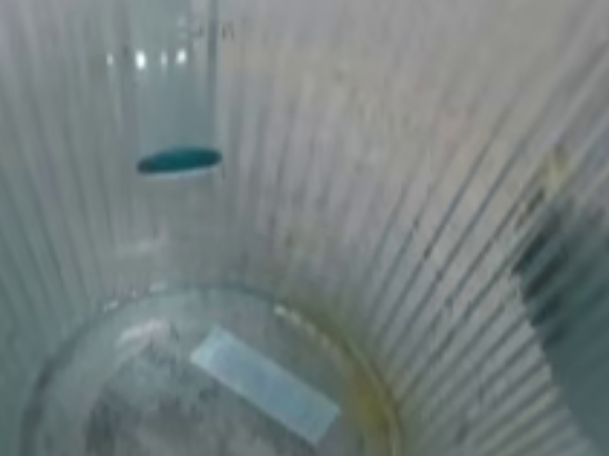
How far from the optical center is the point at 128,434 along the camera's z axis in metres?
0.153

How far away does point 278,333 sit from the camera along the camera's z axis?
165 mm

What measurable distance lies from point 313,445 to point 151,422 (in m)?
0.027

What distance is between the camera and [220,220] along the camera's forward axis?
0.161 metres

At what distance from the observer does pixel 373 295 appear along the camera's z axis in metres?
0.157

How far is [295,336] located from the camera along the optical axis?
0.541 ft

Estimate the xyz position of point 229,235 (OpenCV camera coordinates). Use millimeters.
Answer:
(-13, 1, 162)

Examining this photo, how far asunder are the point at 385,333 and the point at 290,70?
0.045 meters

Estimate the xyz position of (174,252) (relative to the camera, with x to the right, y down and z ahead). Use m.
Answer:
(-0.023, 0.004, 0.163)

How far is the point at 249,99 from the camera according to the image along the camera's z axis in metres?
0.149

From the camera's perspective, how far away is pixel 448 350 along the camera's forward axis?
144mm

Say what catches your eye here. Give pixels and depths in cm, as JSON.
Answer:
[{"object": "cup", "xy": [238, 197], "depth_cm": 15.9}]

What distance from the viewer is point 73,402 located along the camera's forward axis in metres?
0.154

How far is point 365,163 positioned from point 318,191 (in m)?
0.010
